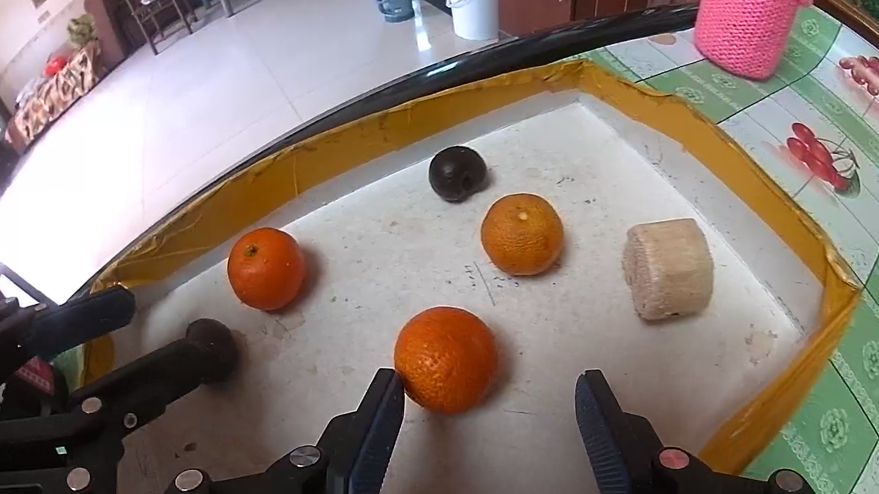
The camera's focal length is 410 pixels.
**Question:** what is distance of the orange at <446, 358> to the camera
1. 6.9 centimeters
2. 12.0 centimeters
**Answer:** 2.

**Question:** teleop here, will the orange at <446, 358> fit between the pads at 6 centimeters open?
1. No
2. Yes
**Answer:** 2.

